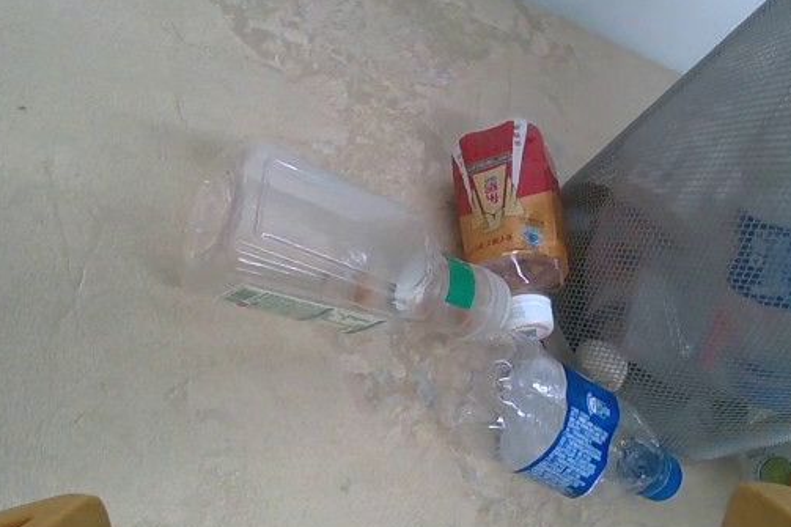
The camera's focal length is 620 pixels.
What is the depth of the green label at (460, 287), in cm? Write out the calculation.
Actual size ~ 2.4 cm
Edge pixels: (460, 307), (462, 261)
Size in pixels = sqrt((462 - 460)**2 + (307 - 261)**2) = 46 px
Distance from the camera = focal length * actual size / size in pixels = 620 * 2.4 / 46 = 32.3 cm
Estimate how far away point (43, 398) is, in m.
0.219
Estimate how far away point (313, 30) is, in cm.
40.3
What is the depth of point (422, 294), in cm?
28.1
